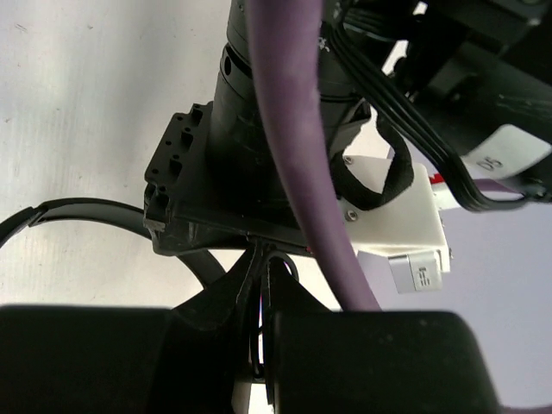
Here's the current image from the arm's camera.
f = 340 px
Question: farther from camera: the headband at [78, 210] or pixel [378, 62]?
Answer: the headband at [78, 210]

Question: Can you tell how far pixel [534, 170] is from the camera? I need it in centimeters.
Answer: 9.1 cm

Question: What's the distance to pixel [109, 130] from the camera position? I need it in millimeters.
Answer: 292 mm

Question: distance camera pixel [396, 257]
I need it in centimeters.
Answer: 15.6 cm

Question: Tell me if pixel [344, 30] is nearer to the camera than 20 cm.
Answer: yes

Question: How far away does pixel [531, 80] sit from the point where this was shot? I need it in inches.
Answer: 3.0 in

